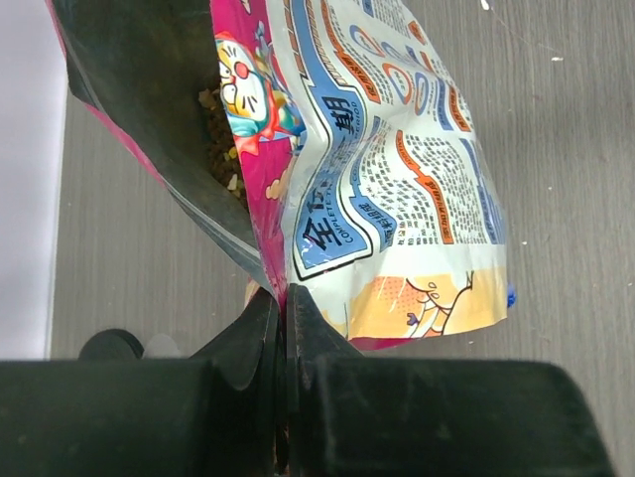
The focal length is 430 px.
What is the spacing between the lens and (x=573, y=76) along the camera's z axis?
0.372 m

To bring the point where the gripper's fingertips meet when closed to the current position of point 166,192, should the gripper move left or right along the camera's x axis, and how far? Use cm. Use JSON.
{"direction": "left", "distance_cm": 17.3}

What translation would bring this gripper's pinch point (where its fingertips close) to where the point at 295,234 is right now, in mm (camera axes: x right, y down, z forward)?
(5, -20, 2)

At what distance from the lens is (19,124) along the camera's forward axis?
55.4cm

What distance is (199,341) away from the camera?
1.558 feet

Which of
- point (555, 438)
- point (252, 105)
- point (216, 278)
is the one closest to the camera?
point (555, 438)

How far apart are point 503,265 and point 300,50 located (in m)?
0.167

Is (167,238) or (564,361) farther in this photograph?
(167,238)

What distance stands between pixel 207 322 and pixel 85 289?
20.0 centimetres

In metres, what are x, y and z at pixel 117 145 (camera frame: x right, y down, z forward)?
(-0.267, -0.124, 0.553)

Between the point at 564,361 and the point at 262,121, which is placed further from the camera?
the point at 564,361

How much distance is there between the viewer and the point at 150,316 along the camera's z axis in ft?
1.653

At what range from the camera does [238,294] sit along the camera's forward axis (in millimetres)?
464

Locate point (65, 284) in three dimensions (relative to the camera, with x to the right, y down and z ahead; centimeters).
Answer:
(-34.4, 6.3, 56.1)

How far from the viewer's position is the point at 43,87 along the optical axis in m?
0.587

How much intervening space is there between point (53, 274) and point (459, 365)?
2.170 feet

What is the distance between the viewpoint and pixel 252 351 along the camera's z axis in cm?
8.4

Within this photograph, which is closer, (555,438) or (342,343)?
(555,438)

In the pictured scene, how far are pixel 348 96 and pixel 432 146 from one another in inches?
2.93

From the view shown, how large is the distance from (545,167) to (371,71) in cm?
24.1

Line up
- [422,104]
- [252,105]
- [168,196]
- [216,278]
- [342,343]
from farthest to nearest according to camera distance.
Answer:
[168,196]
[216,278]
[422,104]
[252,105]
[342,343]

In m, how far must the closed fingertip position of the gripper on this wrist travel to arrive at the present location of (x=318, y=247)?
0.022

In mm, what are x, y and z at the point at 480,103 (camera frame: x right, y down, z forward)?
(146, -121, 396)

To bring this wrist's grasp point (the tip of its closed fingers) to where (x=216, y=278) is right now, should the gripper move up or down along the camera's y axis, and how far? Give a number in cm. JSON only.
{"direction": "down", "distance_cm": 2.7}

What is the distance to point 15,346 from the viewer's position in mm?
543

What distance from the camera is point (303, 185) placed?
0.148 m

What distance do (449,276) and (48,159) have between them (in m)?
0.606
